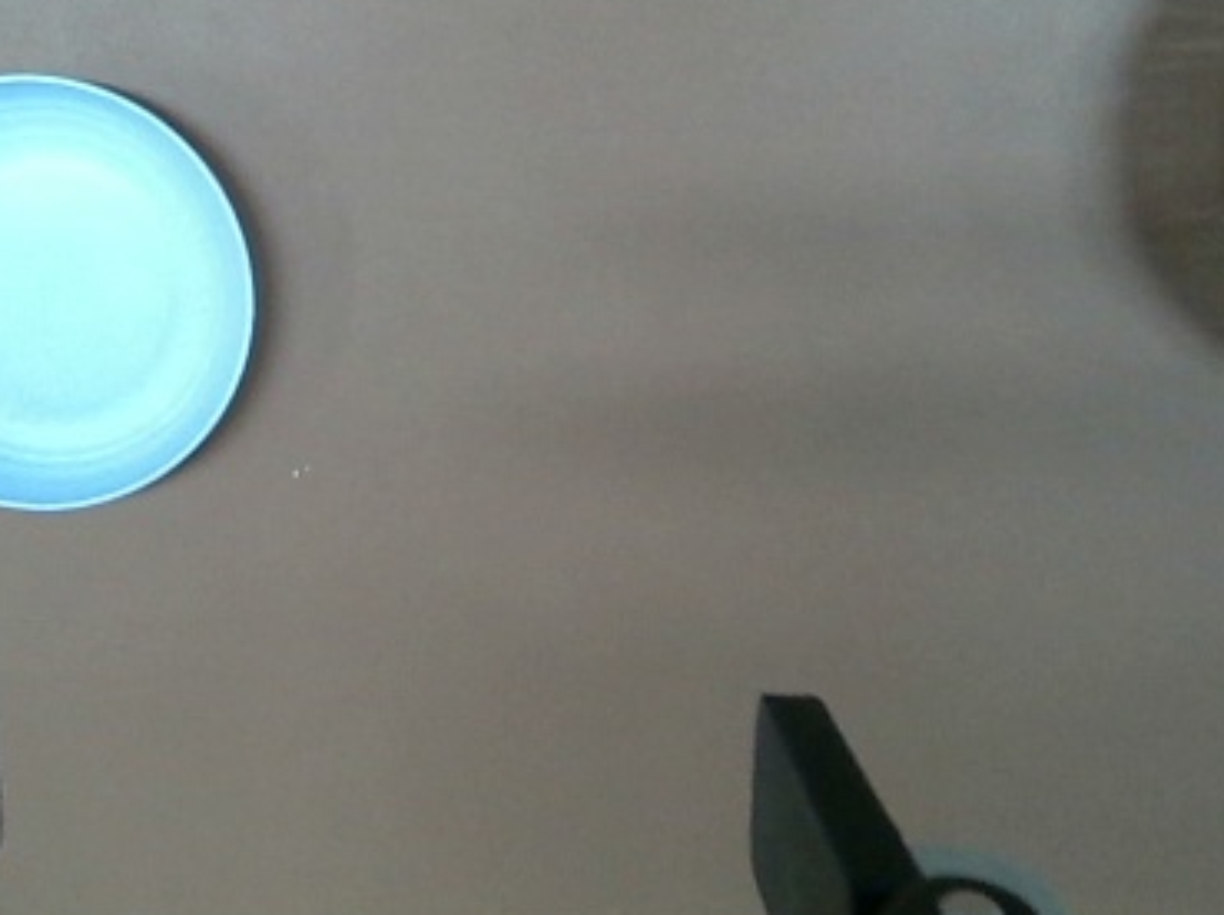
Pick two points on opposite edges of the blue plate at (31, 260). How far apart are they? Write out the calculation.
Real size ≈ 19.9 cm
Edge pixels: (34, 77), (34, 508)
Size in the image = 508 − 77 = 431 px
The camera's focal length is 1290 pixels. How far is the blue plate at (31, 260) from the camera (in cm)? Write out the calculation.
Depth = focal length × real size / size in the image = 1290 × 19.9 / 431 = 59.6 cm
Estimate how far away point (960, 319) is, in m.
0.61
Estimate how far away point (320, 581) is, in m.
0.63
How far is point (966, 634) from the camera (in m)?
0.63
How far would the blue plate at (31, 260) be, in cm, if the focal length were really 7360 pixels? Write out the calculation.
Depth = focal length × real size / size in the image = 7360 × 19.9 / 431 = 339.8 cm
